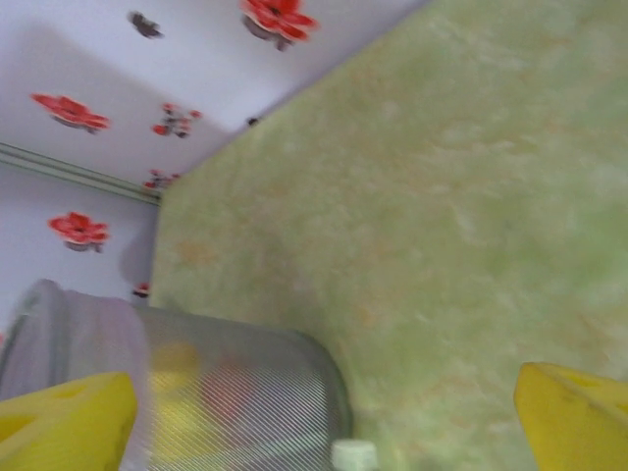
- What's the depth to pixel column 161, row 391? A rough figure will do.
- It's roughly 26 cm from the lens.
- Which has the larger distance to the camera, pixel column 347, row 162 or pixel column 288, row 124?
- It would be pixel column 288, row 124.
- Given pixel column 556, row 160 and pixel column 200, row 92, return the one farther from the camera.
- Farther: pixel column 200, row 92
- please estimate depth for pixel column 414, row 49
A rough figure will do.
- It's roughly 45 cm from the lens.
